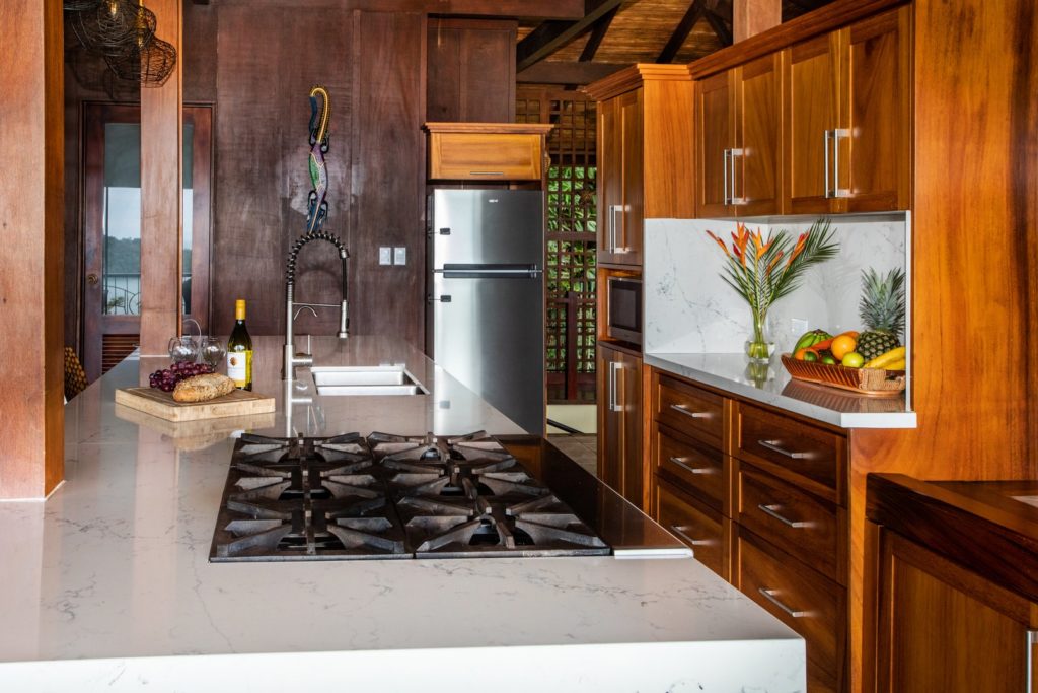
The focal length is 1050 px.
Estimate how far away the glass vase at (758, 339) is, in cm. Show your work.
Edges: (760, 309), (760, 362)
Actual span ≈ 19.2 cm
Span in the image = 362 - 309 = 53 px
Depth = focal length · actual span / span in the image = 1050 · 19.2 / 53 = 380.4 cm
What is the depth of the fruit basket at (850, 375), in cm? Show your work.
Edges: (784, 368), (906, 385)
Actual span ≈ 33.9 cm
Span in the image = √((906 - 784)² + (385 - 368)²) = 123 px
Depth = focal length · actual span / span in the image = 1050 · 33.9 / 123 = 289.4 cm
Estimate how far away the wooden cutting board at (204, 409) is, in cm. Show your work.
Edges: (116, 403), (275, 406)
Actual span ≈ 35.8 cm
Span in the image = √((275 - 116)² + (406 - 403)²) = 159 px
Depth = focal length · actual span / span in the image = 1050 · 35.8 / 159 = 236.4 cm
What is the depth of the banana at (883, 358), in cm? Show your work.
Edges: (863, 366), (906, 351)
Actual span ≈ 12.4 cm
Span in the image = √((906 - 863)² + (366 - 351)²) = 46 px
Depth = focal length · actual span / span in the image = 1050 · 12.4 / 46 = 283.0 cm
